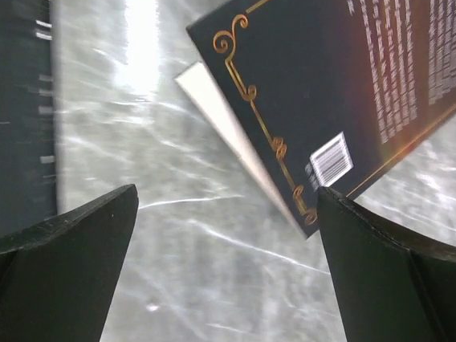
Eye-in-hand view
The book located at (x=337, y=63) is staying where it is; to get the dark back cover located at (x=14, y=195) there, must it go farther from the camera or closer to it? closer
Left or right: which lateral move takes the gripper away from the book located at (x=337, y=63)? left
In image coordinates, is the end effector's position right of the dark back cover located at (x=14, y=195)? yes
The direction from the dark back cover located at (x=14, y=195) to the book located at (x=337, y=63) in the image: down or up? up
